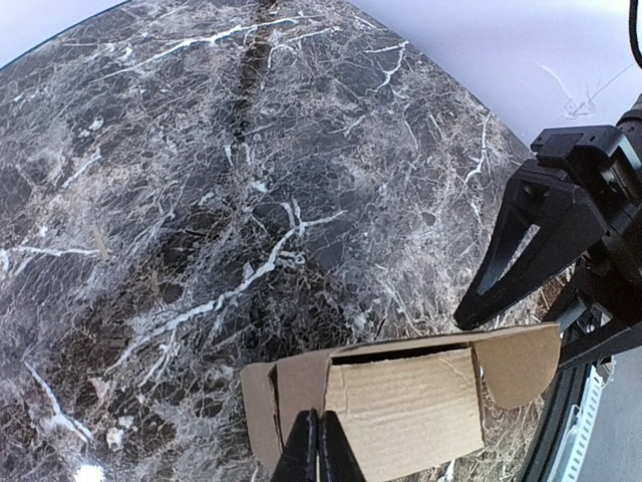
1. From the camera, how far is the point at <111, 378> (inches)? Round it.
8
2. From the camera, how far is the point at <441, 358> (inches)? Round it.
6
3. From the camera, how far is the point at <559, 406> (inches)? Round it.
12
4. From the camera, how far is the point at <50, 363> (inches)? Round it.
7
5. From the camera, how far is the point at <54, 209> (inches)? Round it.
9
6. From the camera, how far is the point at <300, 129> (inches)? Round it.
13
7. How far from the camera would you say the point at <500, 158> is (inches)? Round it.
17
